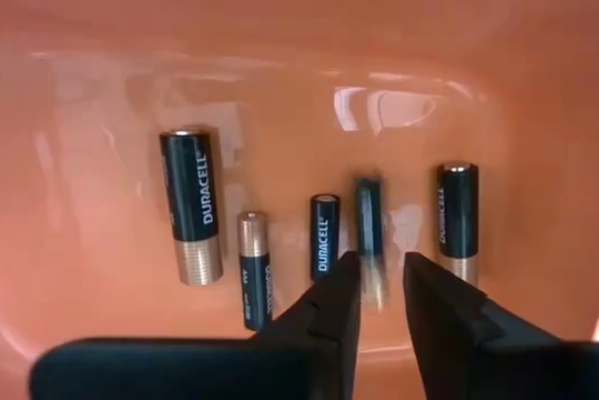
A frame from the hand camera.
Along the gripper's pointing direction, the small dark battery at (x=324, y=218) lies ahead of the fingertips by 1.7 centimetres.
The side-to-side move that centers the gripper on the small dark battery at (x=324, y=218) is 1.9 centimetres to the left.
